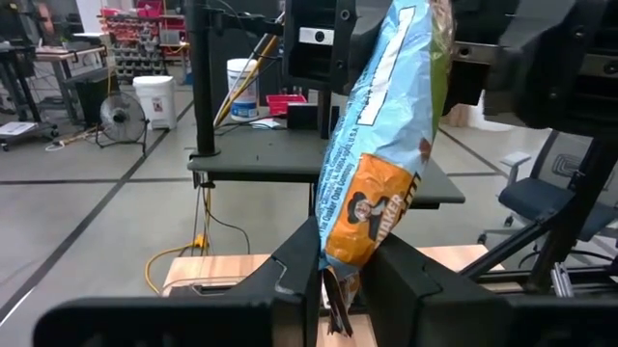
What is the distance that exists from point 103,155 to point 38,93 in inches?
55.65

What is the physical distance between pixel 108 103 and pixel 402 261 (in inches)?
152.74

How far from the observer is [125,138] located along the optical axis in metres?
3.388

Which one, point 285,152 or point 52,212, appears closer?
point 285,152

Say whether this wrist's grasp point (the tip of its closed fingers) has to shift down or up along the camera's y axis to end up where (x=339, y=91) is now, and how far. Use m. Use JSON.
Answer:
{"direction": "up", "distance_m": 0.067}

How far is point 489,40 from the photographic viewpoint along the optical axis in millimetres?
157

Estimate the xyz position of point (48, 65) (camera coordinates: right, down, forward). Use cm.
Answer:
(-319.0, -135.2, 375.0)

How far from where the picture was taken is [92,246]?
1.997 m

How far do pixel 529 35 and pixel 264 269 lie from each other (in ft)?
0.427

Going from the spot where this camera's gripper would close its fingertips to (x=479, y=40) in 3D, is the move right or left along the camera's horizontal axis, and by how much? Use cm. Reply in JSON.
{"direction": "right", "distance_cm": 7.5}

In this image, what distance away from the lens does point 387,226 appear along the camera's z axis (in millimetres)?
85

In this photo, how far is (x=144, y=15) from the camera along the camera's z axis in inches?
145.25

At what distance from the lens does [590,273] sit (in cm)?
68.9

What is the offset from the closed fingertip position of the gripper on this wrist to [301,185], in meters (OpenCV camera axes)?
(-0.098, 0.061, 2.627)

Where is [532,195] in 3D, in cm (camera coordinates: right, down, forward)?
(127.4, 10.9, 178.8)

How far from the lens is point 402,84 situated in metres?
0.090

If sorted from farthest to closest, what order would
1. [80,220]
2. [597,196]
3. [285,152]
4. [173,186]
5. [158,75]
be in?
1. [158,75]
2. [173,186]
3. [80,220]
4. [285,152]
5. [597,196]

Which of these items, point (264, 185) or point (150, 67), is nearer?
point (264, 185)

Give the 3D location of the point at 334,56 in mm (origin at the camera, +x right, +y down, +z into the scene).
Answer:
(12, -65, 170)

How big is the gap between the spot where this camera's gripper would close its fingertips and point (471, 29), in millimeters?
128

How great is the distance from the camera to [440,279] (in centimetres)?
6.4

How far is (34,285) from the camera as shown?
1.707 meters

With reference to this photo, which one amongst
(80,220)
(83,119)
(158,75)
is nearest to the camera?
(80,220)

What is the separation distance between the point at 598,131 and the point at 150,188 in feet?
9.654

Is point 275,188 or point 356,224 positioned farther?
point 275,188

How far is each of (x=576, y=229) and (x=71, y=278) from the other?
225.9 centimetres

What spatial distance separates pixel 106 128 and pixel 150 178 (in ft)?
3.364
